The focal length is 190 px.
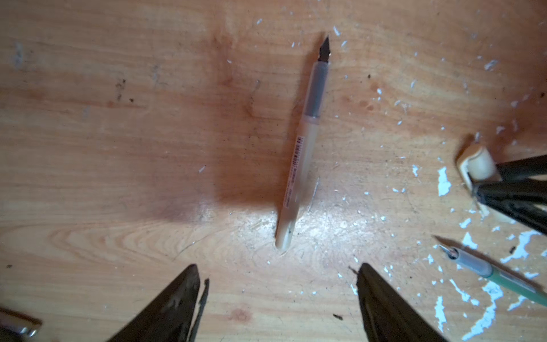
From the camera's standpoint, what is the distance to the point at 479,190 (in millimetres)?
132

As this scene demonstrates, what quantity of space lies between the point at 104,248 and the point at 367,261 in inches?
7.29

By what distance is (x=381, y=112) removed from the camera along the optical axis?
12.3 centimetres

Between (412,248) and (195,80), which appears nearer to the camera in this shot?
(195,80)

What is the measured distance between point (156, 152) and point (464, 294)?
25.9 cm

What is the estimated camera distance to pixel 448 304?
0.533ft

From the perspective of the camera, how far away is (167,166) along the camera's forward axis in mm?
119

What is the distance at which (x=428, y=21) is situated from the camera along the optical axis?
0.113 metres

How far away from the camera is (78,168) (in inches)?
4.51

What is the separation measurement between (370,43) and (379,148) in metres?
0.060

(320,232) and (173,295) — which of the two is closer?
(173,295)

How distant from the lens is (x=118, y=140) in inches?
4.46

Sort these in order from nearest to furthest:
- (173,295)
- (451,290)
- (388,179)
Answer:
(173,295) → (388,179) → (451,290)

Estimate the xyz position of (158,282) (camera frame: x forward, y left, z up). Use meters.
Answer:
(0.136, 0.084, -0.078)

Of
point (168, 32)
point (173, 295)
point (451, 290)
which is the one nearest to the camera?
point (173, 295)

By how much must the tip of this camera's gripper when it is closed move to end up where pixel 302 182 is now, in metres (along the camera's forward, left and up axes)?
(0.023, -0.016, 0.041)

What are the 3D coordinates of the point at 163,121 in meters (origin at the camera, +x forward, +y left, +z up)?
(0.113, 0.067, 0.024)

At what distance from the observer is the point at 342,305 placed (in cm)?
15.3

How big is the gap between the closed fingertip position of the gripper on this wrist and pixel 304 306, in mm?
80

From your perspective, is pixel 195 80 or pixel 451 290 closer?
pixel 195 80

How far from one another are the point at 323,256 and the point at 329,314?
51 millimetres

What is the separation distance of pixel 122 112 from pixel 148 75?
0.083 ft

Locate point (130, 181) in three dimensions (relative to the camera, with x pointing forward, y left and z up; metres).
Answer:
(0.119, 0.092, -0.010)

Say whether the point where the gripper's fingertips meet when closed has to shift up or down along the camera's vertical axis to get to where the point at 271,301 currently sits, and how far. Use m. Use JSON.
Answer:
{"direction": "down", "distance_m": 0.048}

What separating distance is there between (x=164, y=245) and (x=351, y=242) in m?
0.132

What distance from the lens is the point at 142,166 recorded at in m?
0.118

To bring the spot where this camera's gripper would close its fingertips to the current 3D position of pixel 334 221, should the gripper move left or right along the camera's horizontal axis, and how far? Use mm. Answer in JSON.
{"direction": "right", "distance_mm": 41}
